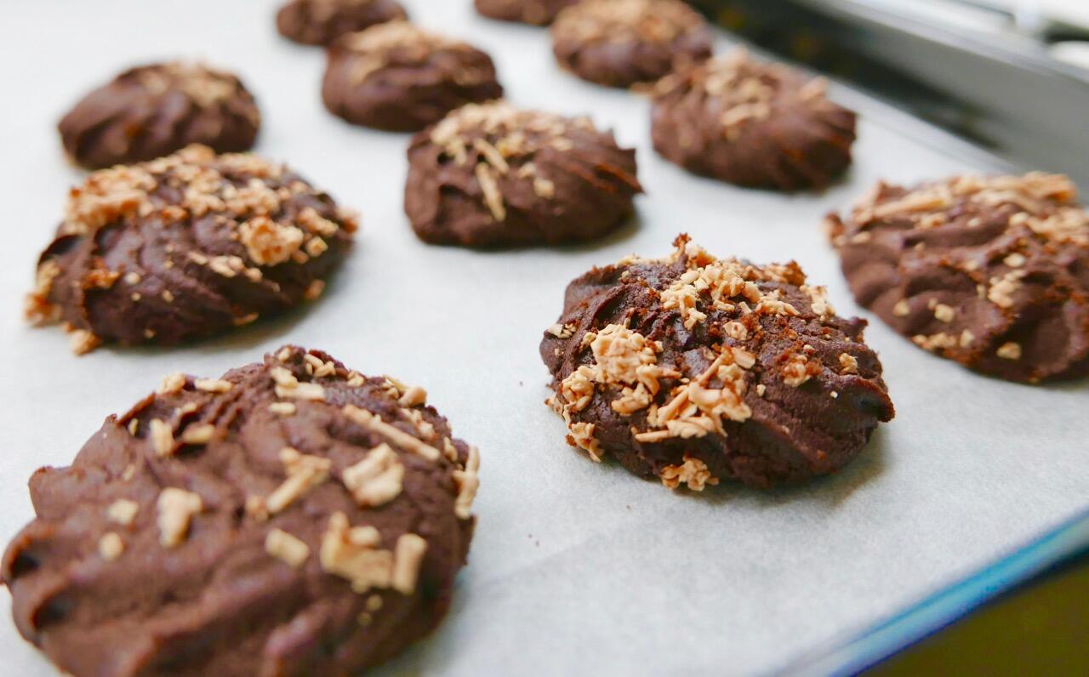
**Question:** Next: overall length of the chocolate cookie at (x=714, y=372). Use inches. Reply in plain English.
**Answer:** A ruler laid along the chocolate cookie at (x=714, y=372) would read about 2 in.

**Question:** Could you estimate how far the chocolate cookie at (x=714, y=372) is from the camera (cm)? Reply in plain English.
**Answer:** The camera is separated from the chocolate cookie at (x=714, y=372) by 17 cm.

